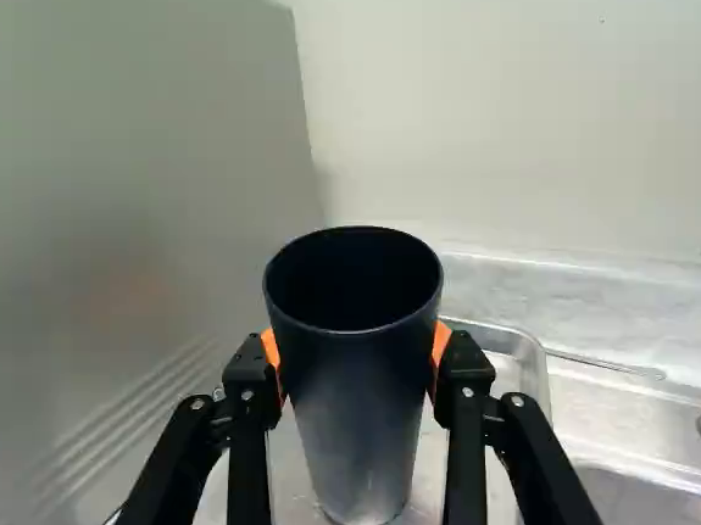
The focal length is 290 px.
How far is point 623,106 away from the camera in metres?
0.23

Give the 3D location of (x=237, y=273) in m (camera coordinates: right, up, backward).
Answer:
(-0.091, -0.009, -0.236)

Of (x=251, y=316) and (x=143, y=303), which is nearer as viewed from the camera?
(x=143, y=303)

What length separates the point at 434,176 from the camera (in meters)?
0.32

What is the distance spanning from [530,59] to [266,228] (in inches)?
10.69

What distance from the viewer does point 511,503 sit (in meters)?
0.17

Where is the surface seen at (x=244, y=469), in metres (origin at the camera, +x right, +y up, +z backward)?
(-0.035, -0.068, -0.094)

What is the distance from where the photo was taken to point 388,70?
0.30 metres

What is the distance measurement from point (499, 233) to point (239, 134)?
27.1cm

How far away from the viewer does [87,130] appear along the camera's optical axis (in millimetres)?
141

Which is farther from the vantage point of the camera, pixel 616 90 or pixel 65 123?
pixel 616 90

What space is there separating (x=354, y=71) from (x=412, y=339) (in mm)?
320

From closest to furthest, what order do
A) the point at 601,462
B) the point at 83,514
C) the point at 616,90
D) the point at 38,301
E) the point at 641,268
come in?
the point at 38,301 < the point at 83,514 < the point at 601,462 < the point at 616,90 < the point at 641,268

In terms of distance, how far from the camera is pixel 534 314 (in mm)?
305

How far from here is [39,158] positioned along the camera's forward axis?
127mm

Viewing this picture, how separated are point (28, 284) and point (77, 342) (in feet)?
0.12

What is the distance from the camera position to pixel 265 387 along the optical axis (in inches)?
4.81

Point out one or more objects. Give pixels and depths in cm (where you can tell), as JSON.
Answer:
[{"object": "smooth grey panel", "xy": [123, 206], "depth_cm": 16.0}, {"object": "metal tray", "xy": [538, 390]}, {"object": "cup", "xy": [354, 415]}]
